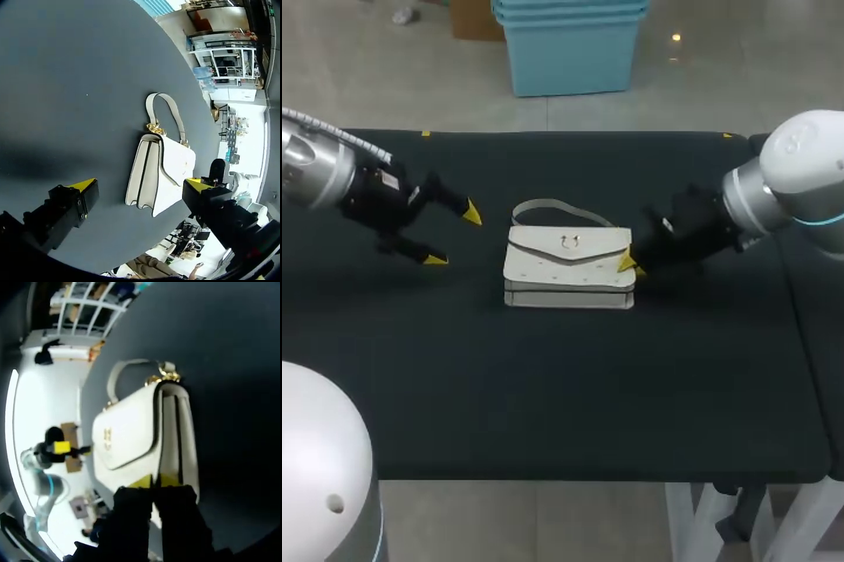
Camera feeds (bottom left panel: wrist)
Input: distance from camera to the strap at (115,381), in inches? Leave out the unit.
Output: 10.9
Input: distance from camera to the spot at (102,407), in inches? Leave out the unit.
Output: 14.3
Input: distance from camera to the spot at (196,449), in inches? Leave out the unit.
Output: 4.2
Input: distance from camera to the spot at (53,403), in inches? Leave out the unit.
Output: 84.4
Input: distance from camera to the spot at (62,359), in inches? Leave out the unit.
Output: 91.6
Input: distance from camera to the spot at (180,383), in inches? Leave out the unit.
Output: 4.5
